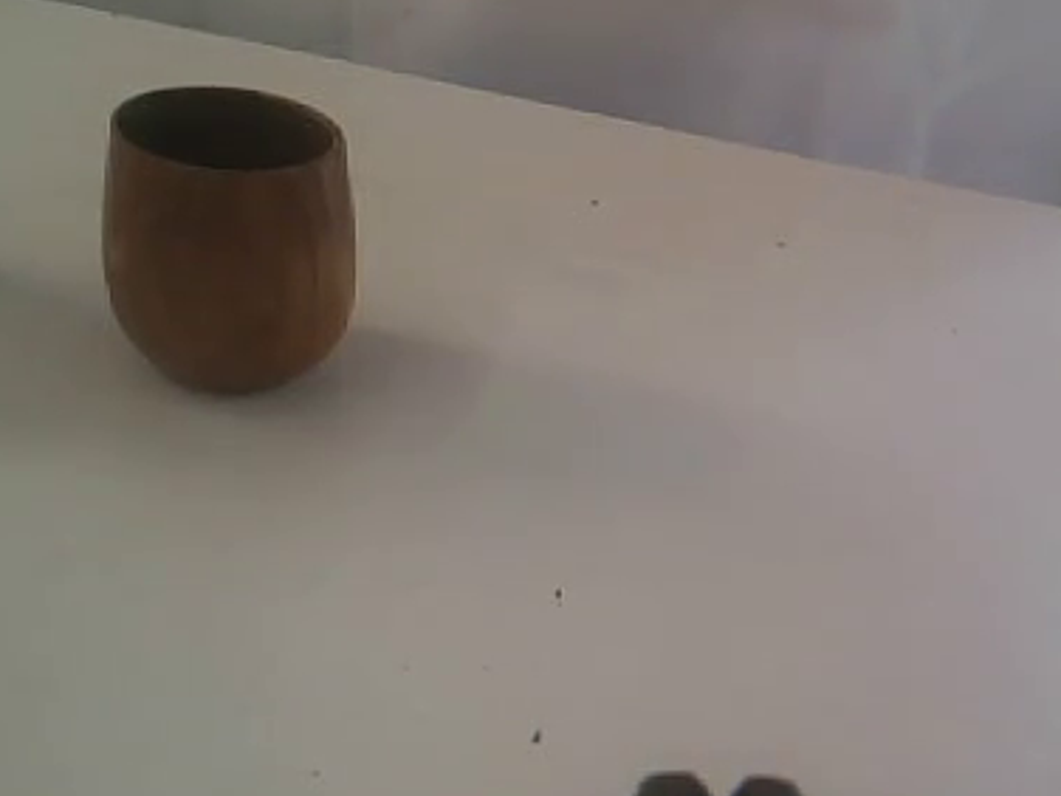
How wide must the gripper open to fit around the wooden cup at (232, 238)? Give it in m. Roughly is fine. 0.08 meters.
